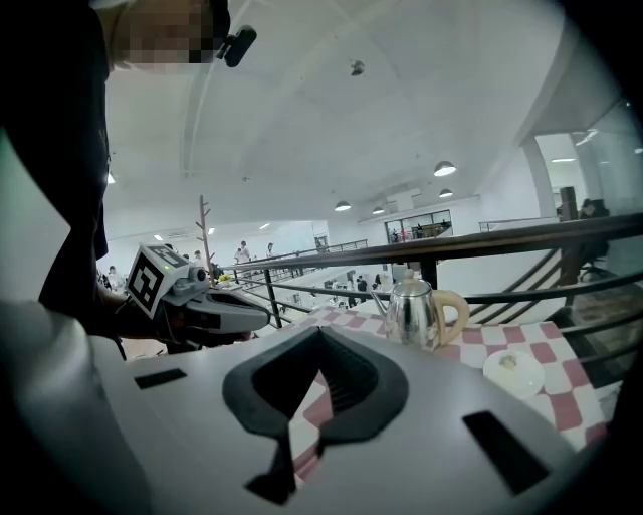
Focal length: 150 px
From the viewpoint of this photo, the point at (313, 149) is 10.6 ft away.
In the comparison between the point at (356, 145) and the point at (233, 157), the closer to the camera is the point at (233, 157).
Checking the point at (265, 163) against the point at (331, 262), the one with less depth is the point at (331, 262).
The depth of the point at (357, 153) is 11.6 ft.
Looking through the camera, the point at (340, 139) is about 9.9 ft away.
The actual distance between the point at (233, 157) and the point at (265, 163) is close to 2.6 ft.
